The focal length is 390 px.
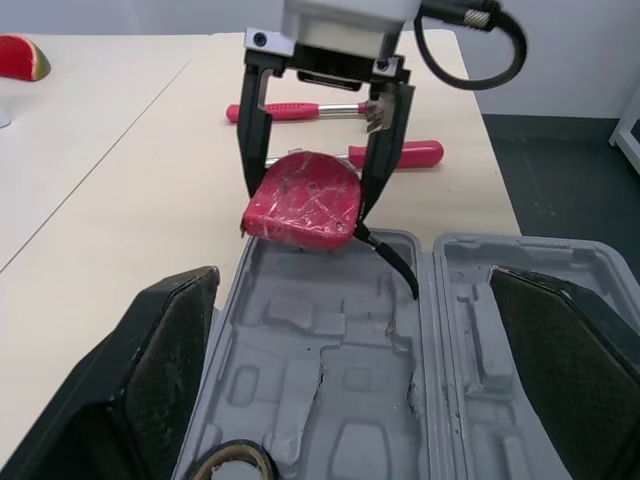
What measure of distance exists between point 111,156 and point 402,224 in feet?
1.01

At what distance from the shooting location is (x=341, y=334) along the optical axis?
229 millimetres

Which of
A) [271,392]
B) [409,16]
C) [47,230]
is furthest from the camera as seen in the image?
[47,230]

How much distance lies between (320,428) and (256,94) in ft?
0.56

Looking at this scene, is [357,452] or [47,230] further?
[47,230]

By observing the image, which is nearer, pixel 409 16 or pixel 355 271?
pixel 409 16

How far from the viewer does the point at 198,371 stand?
0.08 metres

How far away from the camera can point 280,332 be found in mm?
234

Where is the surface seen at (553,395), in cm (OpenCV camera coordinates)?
(4.4, 3.0, 7.5)

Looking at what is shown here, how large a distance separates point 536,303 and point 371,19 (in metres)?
0.10

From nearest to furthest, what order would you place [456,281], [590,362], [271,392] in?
1. [590,362]
2. [271,392]
3. [456,281]

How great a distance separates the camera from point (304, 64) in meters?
0.19

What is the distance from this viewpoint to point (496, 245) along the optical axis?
25.8 cm

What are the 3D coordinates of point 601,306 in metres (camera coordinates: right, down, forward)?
(0.049, 0.012, 0.069)

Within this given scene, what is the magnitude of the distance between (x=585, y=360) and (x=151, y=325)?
7.3 cm

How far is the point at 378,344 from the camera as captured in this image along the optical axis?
0.23 metres

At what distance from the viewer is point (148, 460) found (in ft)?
0.20

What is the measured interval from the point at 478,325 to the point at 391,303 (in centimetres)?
5.3

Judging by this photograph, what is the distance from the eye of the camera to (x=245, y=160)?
0.687 feet

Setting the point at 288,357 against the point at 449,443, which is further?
the point at 288,357

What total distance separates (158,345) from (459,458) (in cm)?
16.4

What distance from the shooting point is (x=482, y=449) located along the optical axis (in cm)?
18.0

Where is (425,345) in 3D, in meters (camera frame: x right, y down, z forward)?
(0.055, 0.057, 0.213)
